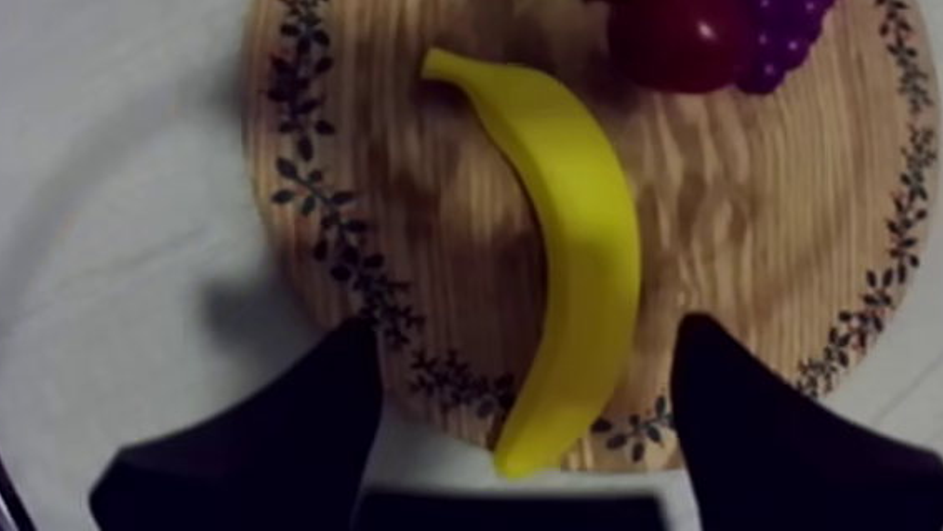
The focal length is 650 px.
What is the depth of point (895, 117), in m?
0.27
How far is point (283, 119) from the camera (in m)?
0.21
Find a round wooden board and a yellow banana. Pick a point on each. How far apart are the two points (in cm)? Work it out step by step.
Round wooden board: pixel (775, 222), depth: about 25.6 cm
Yellow banana: pixel (574, 238), depth: about 20.2 cm
Gap across the image: about 8.5 cm
Depth gap = 25.6 - 20.2 = 5.4 cm
Straight-line distance = sqrt(gap across the image^2 + depth gap^2) = sqrt(8.5^2 + 5.4^2) = 10.1 cm
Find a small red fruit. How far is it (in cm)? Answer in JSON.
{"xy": [682, 29], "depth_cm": 20.9}
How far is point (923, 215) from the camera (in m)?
0.27
